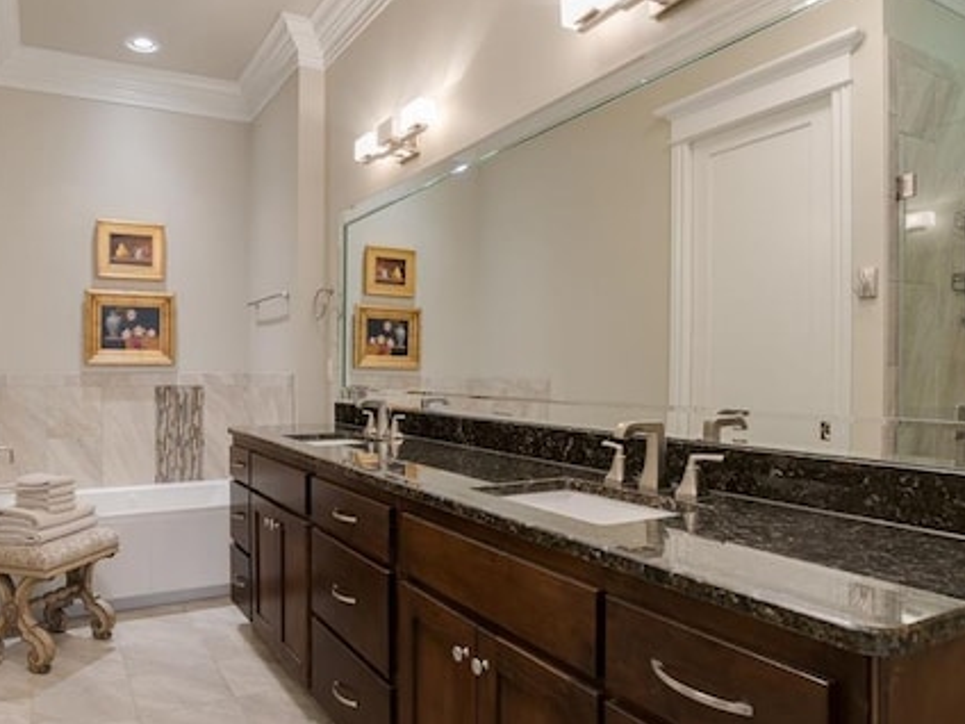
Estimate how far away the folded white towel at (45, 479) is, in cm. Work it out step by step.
Endpoints: (16, 481), (75, 481)
Actual size ≈ 24.2 cm
Size in the image = 75 - 16 = 59 px
Focal length ≈ 720 px
Depth = focal length · actual size / size in the image = 720 · 24.2 / 59 = 295.3 cm
